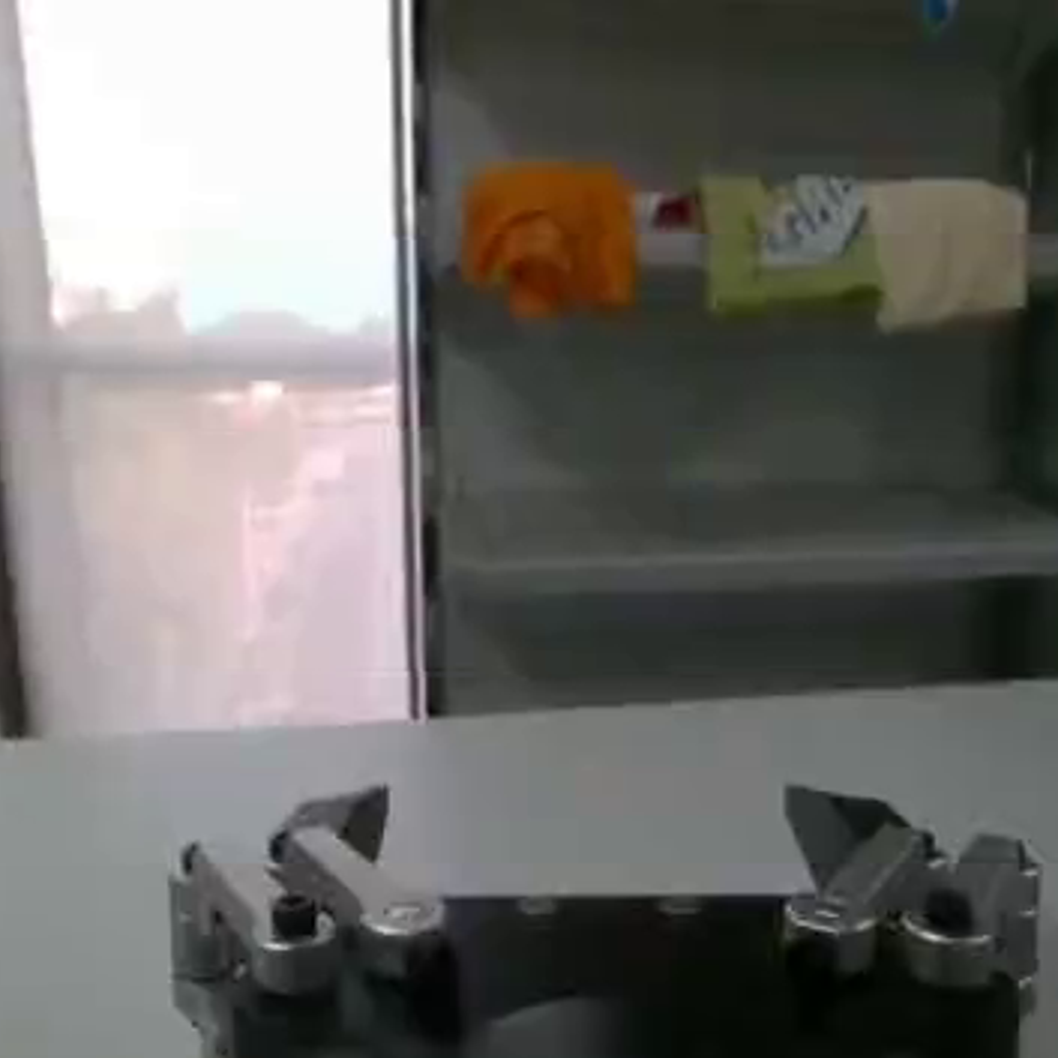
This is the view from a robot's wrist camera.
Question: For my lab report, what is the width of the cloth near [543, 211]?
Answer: 18.1 cm

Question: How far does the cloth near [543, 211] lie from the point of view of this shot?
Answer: 102.6 cm

